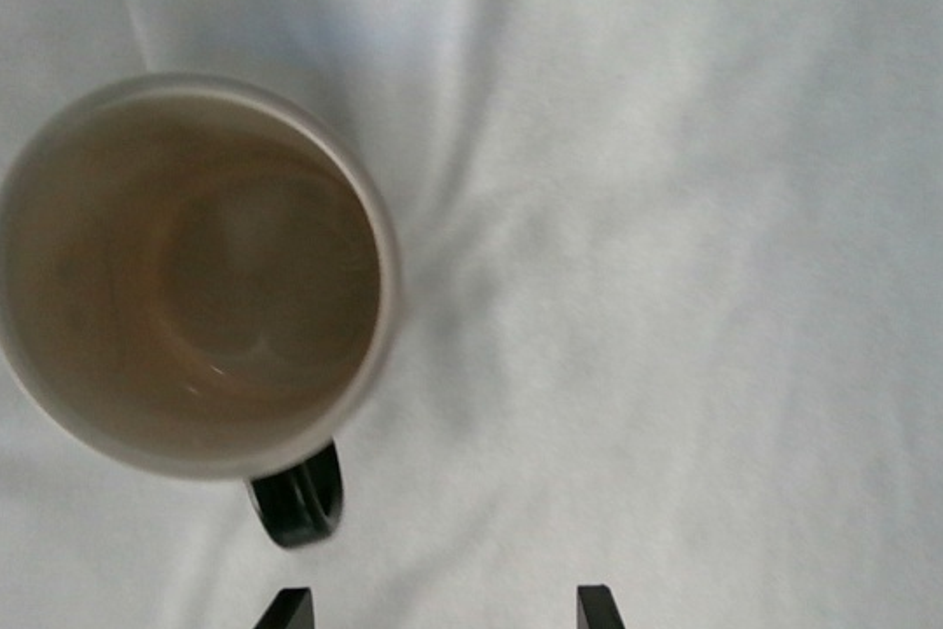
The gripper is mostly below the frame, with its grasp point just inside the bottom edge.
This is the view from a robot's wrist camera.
### right shift needed to reach the glossy white wrinkled fabric cloth @ (713, 296)? Return JSON.
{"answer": true}

### Can you confirm the off-white round ceramic mug @ (192, 276) lies to the right of the end effector? Return JSON.
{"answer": false}

### According to the camera on the gripper, do we move up or down to point at the glossy white wrinkled fabric cloth @ (713, 296)? Return JSON.
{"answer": "up"}

### How far does the hand need to go straight ahead to be even with the glossy white wrinkled fabric cloth @ (713, 296) in inches? A rough figure will do. Return JSON.
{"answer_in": 4}

### What is the projected distance from the fingertips to the off-white round ceramic mug @ (192, 276) along the approach direction in inches? A rough figure will do. Return JSON.
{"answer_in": 3}

### In the gripper's own coordinates, how far up or down is the off-white round ceramic mug @ (192, 276) from its approach axis in inches? A rough figure will do. Return JSON. Use signs: + is up.
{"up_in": 3}

